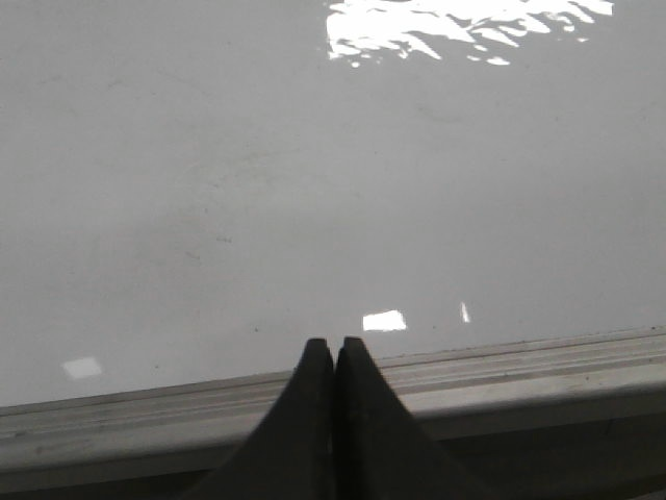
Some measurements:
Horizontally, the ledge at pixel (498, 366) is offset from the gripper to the right.
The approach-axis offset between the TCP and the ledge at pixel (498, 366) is 0.05 meters.
